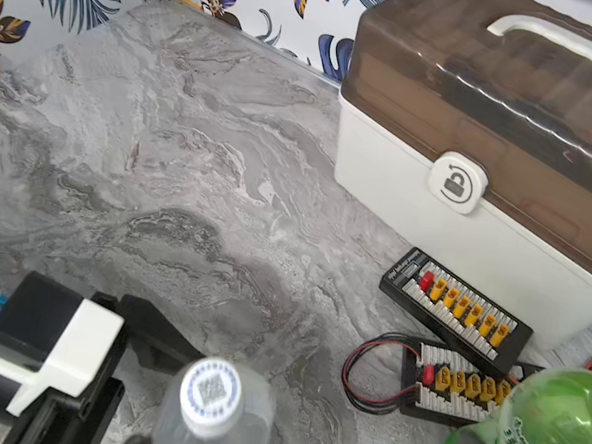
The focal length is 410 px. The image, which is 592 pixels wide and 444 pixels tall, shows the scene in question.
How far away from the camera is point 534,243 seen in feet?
1.149

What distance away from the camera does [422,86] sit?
0.369 metres

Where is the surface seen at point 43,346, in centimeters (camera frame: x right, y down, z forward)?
(-11.9, 5.5, 19.7)

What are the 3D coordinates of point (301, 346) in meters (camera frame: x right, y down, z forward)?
(0.006, 0.117, 0.418)

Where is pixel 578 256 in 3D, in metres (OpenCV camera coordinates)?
(0.230, 0.026, 0.331)

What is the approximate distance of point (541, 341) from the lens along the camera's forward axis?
0.412 metres

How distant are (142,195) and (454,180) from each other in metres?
0.368

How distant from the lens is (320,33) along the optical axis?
68.3 cm

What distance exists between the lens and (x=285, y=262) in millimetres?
476

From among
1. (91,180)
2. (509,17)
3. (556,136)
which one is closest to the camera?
(556,136)

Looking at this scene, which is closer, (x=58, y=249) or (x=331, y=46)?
(x=58, y=249)

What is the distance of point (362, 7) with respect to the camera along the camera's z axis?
615 mm

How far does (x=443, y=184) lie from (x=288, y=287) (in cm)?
19.2

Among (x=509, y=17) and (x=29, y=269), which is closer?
(x=509, y=17)

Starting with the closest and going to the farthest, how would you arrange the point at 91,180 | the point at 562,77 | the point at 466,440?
the point at 466,440 → the point at 562,77 → the point at 91,180

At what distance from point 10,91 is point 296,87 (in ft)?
1.404

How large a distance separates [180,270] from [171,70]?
1.183 ft

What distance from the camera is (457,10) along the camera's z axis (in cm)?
40.5

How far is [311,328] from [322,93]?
38.1cm

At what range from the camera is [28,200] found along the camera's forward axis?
50.9 centimetres

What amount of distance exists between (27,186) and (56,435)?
15.30 inches

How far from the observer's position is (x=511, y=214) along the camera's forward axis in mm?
355

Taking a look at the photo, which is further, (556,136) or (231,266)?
(231,266)
